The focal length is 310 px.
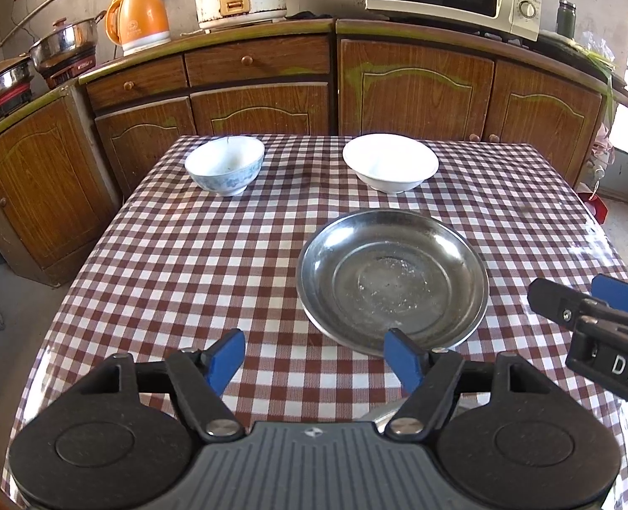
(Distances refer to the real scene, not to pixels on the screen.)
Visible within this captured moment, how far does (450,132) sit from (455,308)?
21.97 inches

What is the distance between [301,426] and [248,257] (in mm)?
343

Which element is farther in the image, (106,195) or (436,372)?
(106,195)

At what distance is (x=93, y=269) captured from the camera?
37.3 centimetres

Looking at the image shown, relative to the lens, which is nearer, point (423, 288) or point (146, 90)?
point (423, 288)

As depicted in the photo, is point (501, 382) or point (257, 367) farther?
point (257, 367)

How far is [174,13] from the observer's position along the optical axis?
880mm

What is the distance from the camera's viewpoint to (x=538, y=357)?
0.263 meters

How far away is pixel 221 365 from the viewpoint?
119 mm

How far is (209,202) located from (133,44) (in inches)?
27.66

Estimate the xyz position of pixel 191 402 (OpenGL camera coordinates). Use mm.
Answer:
(-32, -38, -70)

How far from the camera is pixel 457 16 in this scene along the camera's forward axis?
53.2 cm

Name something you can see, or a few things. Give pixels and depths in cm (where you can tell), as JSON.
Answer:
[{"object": "white bowl", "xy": [391, 161], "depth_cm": 51.0}, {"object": "large steel plate", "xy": [392, 276], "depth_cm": 35.3}, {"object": "table", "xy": [171, 270], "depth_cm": 38.0}, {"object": "blue-patterned bowl", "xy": [225, 165]}]

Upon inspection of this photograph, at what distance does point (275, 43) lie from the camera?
0.602m

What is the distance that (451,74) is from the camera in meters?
0.587

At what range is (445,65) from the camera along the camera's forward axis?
1.887 ft

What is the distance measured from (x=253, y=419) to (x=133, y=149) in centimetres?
90.2

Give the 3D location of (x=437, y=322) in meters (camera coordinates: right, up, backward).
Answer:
(0.129, -0.071, -0.305)
